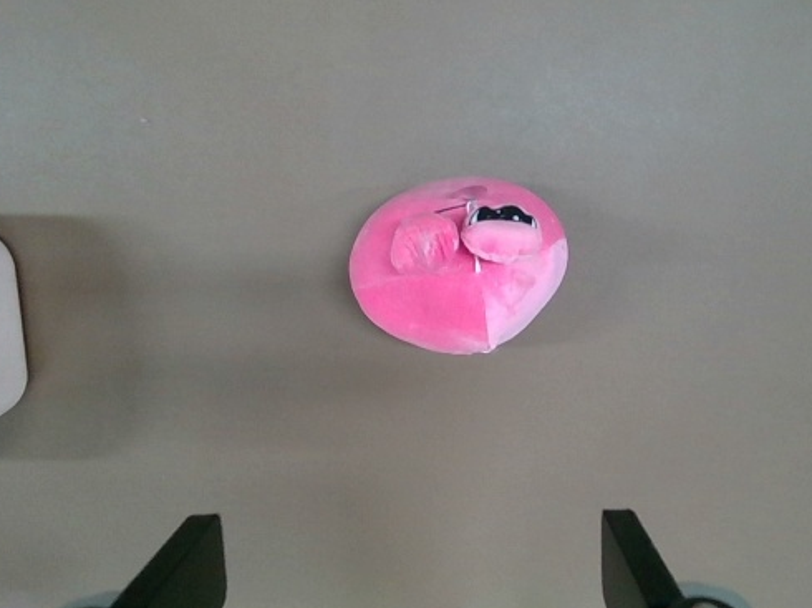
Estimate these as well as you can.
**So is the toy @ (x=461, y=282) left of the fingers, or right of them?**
Right, judging by the image.

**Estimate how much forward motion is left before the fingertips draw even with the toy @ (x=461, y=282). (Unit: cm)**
32.0 centimetres along the approach axis.

